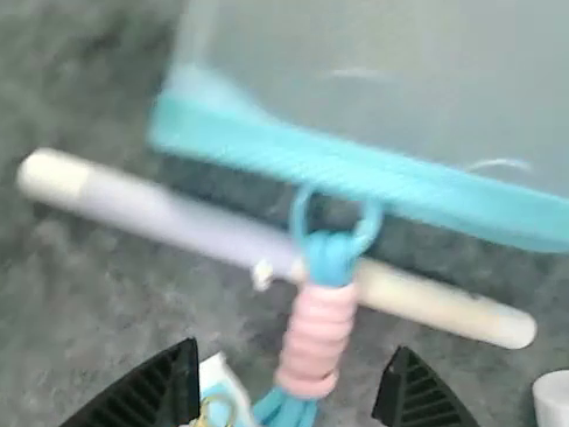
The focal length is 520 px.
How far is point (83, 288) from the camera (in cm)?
14.5
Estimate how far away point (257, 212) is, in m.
0.141
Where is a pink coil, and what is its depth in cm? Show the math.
Pixel: (322, 321)
Opposite edges: (287, 330), (345, 345)
Size in the image = sqrt((345 - 287)**2 + (345 - 330)**2) = 60 px
Physical size ~ 1.5 cm
Depth = focal length * physical size / size in the image = 520 * 1.5 / 60 = 13.0 cm
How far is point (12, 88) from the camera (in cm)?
13.0
